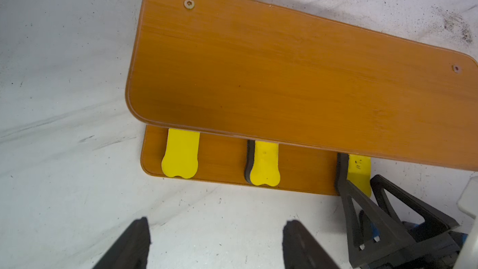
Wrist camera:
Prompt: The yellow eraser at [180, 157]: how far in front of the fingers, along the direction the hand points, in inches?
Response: Roughly 5 in.

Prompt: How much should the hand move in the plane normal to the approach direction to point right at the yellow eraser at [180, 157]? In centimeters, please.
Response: 4 cm left / 8 cm down.

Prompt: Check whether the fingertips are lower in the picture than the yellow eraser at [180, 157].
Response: Yes.

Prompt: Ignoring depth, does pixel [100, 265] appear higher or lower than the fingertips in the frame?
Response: Lower.

